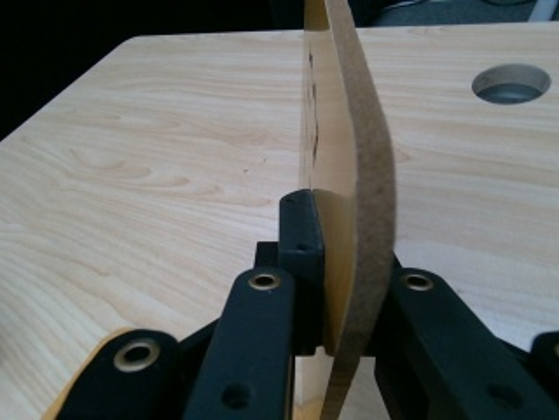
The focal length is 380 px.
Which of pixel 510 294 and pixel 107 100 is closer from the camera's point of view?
pixel 510 294

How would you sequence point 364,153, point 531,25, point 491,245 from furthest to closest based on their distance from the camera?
1. point 531,25
2. point 491,245
3. point 364,153

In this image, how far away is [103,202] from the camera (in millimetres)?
333

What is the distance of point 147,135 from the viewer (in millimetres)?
382

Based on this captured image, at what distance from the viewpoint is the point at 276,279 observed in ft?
0.254

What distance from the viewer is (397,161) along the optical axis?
0.256 metres

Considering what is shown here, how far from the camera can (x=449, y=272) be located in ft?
0.643

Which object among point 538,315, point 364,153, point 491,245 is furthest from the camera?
point 491,245

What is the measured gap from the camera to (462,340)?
0.196 ft

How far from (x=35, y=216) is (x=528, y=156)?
0.400 m

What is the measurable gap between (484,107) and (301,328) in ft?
0.810

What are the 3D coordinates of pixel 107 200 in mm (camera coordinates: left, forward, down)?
(150, 333, -8)

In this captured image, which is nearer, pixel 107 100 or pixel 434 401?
pixel 434 401

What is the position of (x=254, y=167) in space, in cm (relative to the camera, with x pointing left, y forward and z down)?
(2.0, 29.9, -3.4)

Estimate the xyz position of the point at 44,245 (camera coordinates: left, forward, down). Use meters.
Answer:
(0.197, 0.320, 0.030)

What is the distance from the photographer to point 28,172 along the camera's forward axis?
1.348ft

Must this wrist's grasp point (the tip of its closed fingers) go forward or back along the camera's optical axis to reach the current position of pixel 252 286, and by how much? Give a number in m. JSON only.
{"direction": "back", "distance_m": 0.037}

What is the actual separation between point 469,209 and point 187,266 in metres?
0.179

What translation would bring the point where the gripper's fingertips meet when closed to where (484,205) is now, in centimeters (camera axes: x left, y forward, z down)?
(-10.7, 10.3, -1.1)

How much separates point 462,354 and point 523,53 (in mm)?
316

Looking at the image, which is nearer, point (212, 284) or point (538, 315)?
point (538, 315)

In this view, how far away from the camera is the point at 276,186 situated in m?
0.278

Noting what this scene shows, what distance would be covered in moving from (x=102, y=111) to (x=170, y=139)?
14.6 centimetres

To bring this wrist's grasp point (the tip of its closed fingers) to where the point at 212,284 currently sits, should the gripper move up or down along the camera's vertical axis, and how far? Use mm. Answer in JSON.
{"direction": "down", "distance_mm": 38}

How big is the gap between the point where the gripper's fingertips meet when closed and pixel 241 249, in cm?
14.3

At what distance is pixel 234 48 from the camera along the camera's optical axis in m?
0.448

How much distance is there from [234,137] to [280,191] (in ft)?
0.290
